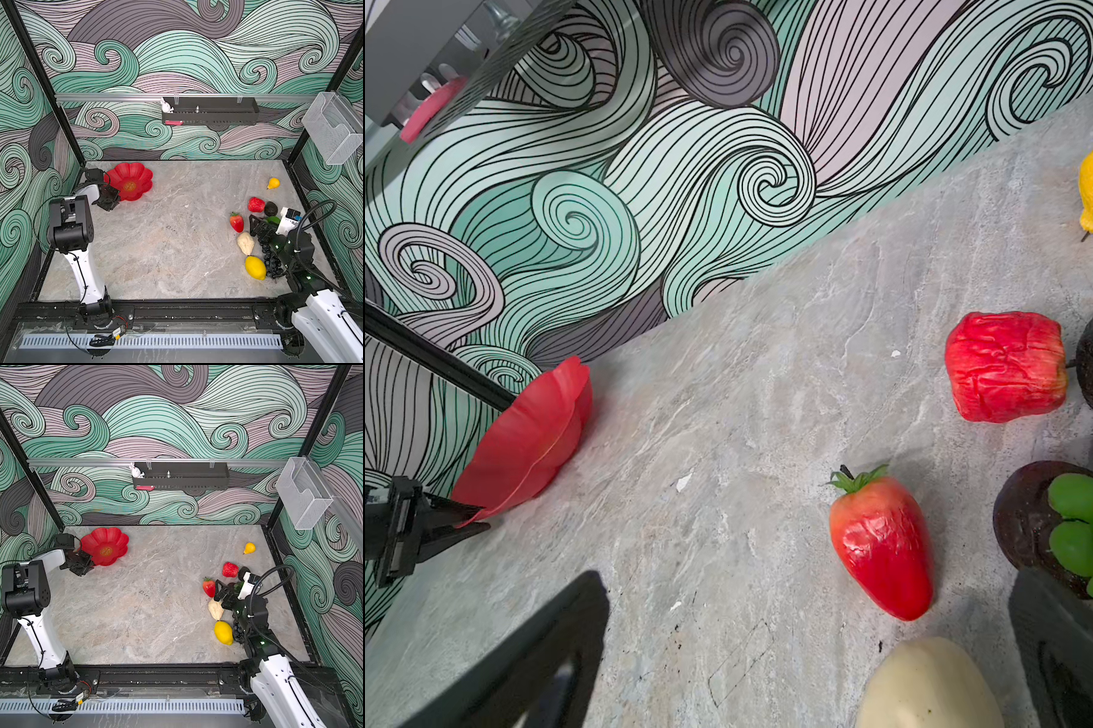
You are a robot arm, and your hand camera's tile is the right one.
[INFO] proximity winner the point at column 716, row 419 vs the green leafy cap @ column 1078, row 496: green leafy cap @ column 1078, row 496
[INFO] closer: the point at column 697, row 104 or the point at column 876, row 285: point at column 876, row 285
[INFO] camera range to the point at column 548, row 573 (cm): 50
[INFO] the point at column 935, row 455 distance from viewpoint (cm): 27
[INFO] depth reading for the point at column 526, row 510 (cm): 62
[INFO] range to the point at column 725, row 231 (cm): 62
